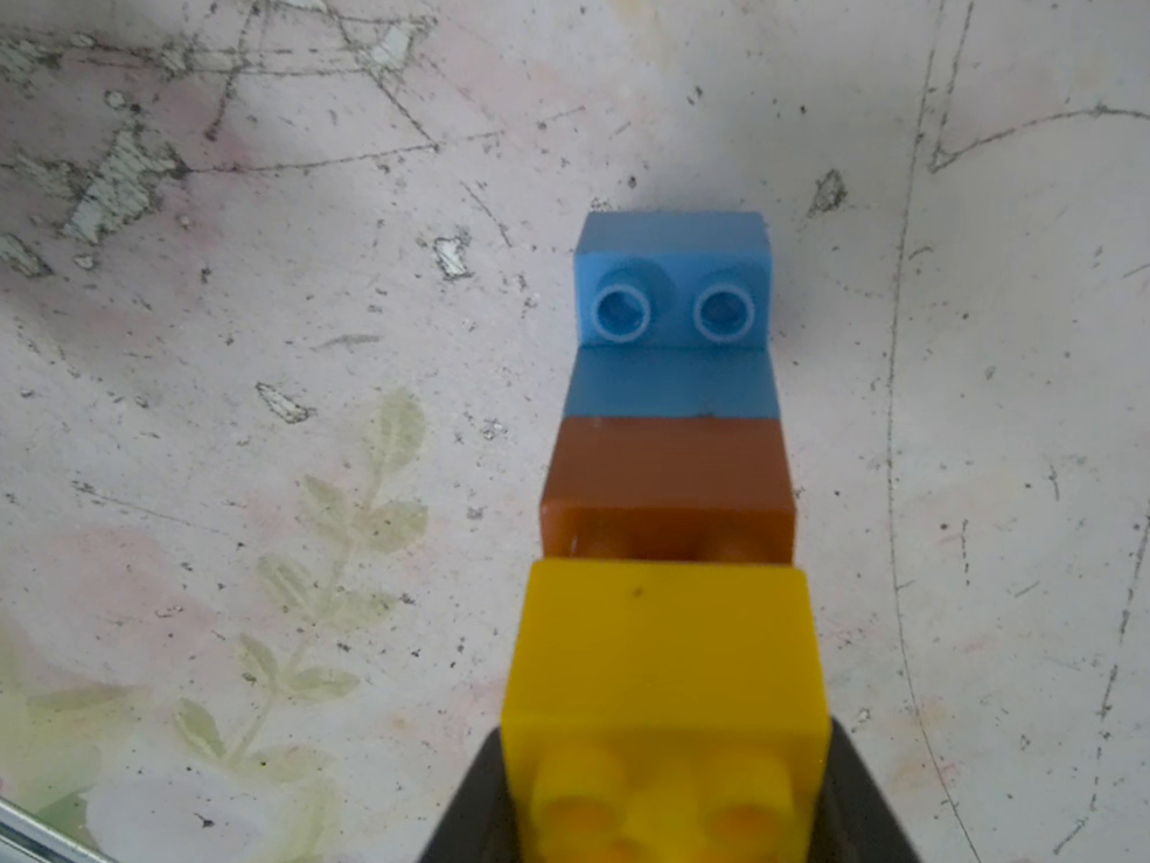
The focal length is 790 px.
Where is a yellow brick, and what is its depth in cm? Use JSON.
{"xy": [664, 695], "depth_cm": 7.8}
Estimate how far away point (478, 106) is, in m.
0.173
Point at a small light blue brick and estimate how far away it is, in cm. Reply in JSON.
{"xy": [673, 271], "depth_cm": 12.3}
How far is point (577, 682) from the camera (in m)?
0.080
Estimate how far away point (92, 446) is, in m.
0.214
